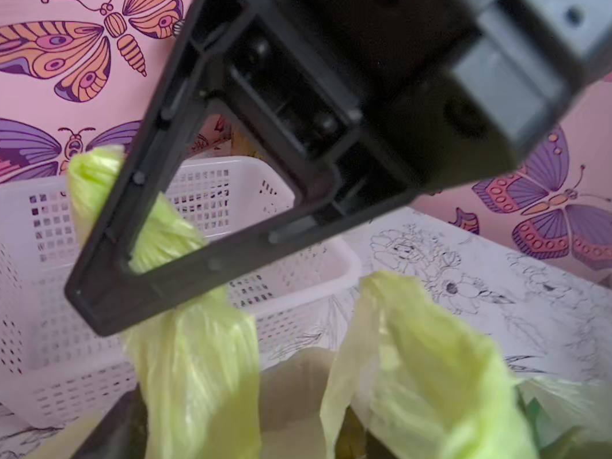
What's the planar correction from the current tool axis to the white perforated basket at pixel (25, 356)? It's 0.227 meters left and 0.214 meters down.
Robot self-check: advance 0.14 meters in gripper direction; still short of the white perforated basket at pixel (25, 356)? yes
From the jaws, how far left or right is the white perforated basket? About 0.227 meters left.
